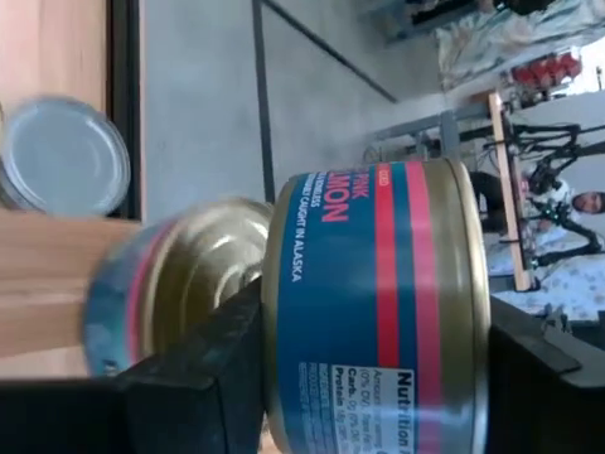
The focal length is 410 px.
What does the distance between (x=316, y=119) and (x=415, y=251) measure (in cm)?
230.4

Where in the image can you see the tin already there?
[164,303]

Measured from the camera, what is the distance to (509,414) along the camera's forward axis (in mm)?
67

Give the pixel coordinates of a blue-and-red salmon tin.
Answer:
(378, 296)

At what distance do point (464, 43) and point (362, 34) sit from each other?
5.396 feet

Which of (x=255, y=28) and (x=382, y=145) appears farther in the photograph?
(x=382, y=145)

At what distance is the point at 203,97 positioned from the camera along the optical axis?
5.281ft

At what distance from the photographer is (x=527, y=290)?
93.52 inches

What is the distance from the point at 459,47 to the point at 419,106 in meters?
0.883

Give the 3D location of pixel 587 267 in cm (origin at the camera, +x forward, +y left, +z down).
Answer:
(348.4, -246.8, 35.4)

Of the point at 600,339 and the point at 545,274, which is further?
the point at 545,274

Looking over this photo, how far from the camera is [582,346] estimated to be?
0.065 m

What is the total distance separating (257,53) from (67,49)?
1764 millimetres

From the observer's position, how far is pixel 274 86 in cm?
201.3

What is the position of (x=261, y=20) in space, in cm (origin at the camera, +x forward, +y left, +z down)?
(201.2, 20.1, -101.7)

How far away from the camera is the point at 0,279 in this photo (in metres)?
0.127

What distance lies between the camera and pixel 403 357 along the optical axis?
7.8cm

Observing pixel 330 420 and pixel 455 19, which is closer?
pixel 330 420

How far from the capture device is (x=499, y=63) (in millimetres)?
4035
